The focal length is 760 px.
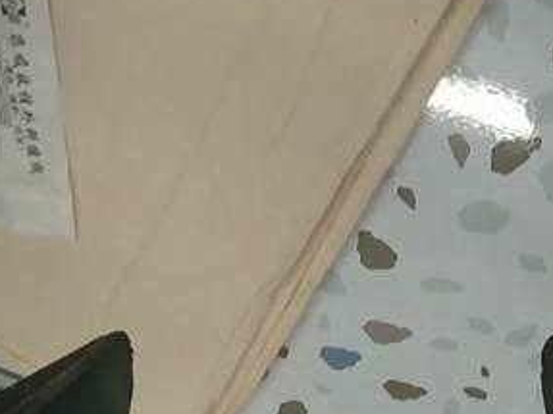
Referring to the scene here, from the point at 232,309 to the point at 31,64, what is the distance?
0.13m

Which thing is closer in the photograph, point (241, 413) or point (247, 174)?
point (247, 174)

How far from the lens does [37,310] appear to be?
0.37 meters

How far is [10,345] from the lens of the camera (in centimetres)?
38.8

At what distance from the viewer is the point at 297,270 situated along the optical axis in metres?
0.32

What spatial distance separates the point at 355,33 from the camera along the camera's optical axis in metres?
0.27

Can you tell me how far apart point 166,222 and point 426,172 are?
113mm

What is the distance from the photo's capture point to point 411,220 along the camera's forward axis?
11.64 inches

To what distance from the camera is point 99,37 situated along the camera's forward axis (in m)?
0.30

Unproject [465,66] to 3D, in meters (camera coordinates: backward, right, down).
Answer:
(-0.265, 0.066, -0.049)

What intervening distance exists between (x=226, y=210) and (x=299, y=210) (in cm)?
3.2

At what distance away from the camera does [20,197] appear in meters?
0.35

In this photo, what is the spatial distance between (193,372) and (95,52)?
150 millimetres

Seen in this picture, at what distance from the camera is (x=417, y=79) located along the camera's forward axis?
0.27m

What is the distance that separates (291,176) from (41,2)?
0.12m

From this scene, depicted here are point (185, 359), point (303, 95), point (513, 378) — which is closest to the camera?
point (303, 95)

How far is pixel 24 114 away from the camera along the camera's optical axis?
1.070ft

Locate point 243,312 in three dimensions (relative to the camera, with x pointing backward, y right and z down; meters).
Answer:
(-0.334, -0.014, 0.047)

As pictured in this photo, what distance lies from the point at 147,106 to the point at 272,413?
0.507 feet

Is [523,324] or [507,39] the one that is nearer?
[507,39]

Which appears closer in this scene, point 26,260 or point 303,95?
point 303,95

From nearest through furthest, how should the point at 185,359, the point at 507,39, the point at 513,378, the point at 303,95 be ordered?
1. the point at 507,39
2. the point at 303,95
3. the point at 513,378
4. the point at 185,359

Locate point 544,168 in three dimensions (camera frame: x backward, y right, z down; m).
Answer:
(-0.270, 0.097, -0.014)
